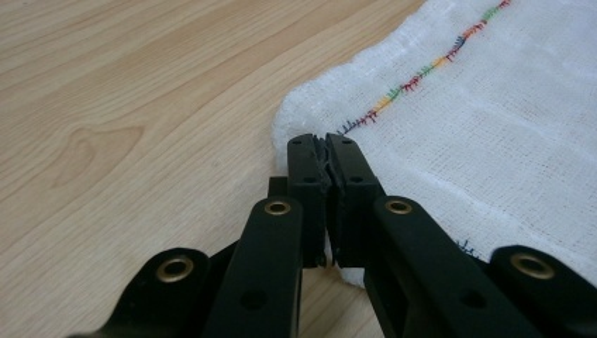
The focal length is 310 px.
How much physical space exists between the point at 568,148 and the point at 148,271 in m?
0.168

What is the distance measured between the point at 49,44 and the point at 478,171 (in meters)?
0.201

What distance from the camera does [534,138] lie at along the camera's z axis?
0.441 ft

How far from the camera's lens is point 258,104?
0.134 metres

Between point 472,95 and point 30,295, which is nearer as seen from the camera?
point 30,295

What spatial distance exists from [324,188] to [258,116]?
0.190ft

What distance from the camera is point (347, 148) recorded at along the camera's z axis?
9.6 cm

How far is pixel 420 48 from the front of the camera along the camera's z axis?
155 millimetres

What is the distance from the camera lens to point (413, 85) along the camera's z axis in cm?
14.4

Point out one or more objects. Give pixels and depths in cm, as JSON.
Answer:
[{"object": "cloth", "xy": [456, 133], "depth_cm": 13.3}]

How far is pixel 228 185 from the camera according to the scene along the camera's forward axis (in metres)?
0.117

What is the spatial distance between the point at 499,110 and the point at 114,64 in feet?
0.587

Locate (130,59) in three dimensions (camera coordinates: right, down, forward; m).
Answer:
(-0.078, -0.051, 0.141)

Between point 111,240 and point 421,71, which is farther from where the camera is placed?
point 421,71

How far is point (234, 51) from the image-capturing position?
0.484 feet

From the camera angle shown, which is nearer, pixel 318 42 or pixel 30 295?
pixel 30 295

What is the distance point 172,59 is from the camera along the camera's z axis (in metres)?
0.143

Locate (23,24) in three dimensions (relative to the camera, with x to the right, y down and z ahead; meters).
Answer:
(-0.133, -0.070, 0.147)
